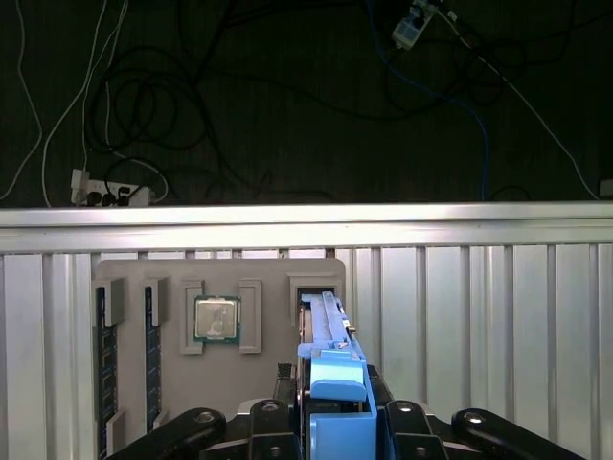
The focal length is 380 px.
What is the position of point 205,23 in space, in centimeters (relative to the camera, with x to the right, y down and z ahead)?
(-30.5, -63.8, 113.3)

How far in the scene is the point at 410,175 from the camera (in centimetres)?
117.4

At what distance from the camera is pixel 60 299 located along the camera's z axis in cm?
31.5

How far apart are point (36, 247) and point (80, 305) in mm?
61

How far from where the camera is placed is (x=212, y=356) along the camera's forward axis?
1.022 feet

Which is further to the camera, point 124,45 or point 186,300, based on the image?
point 124,45

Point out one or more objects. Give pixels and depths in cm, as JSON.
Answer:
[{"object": "square processor chip", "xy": [216, 318], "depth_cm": 30.2}, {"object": "grey moulded tray", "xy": [268, 278], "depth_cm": 31.4}]

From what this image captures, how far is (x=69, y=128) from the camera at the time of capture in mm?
1130

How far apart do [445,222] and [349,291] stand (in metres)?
0.104

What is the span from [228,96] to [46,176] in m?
0.599

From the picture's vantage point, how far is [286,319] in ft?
1.034

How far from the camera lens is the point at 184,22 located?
3.713 ft

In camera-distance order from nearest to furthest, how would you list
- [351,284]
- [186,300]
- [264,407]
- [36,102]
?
[264,407] → [186,300] → [351,284] → [36,102]

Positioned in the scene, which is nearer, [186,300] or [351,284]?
[186,300]

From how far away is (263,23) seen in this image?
1.139 metres

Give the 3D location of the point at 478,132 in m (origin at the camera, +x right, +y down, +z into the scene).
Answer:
(0.540, -0.321, 1.183)

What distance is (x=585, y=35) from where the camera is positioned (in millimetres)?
1190

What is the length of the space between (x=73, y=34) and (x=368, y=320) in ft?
4.244
